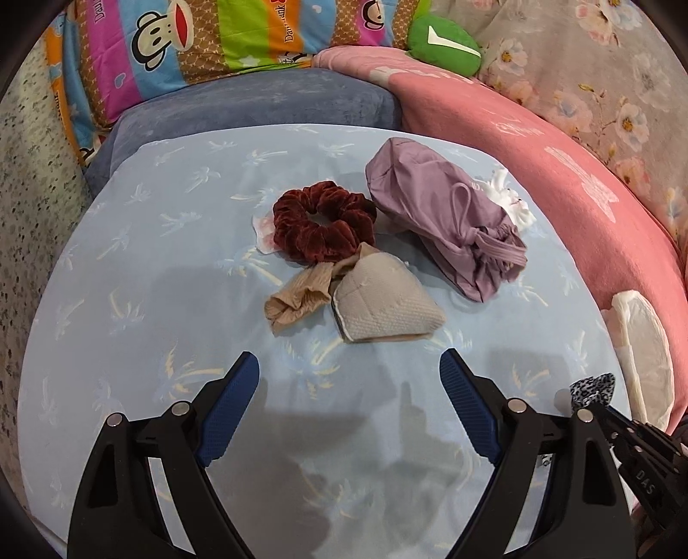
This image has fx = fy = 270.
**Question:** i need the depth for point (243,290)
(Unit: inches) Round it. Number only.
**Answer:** 7

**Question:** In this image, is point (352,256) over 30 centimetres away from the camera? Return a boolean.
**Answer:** False

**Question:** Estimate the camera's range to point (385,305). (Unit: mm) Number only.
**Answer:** 161

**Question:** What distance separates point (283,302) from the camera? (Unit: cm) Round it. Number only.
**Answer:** 16

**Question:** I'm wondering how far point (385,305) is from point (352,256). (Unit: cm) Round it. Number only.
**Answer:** 4

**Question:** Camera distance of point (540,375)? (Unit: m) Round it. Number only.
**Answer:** 0.17

